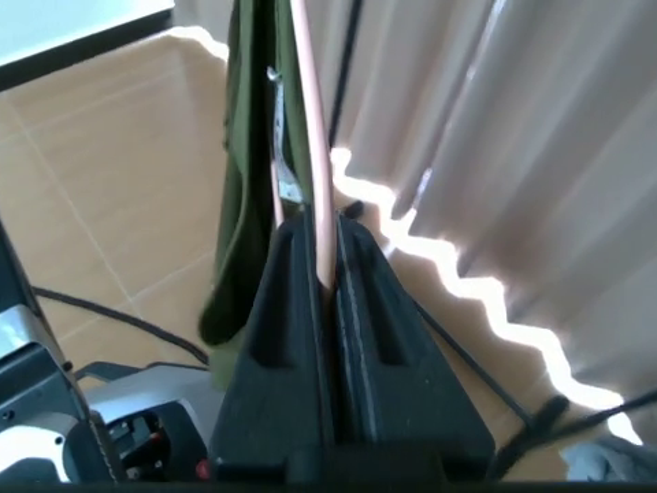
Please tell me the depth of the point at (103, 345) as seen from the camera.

107.9 cm

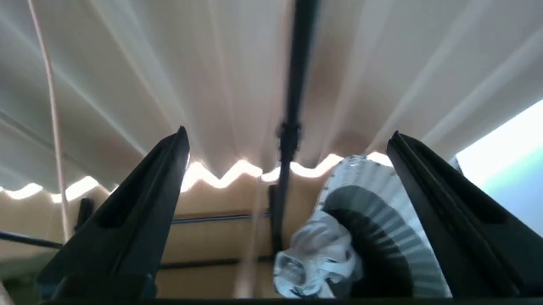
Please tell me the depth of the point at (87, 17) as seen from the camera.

42.3 cm

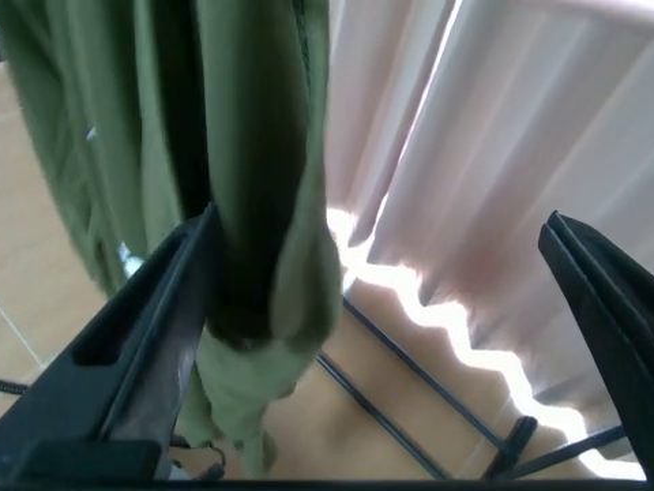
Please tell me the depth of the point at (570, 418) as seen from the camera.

100.2 cm

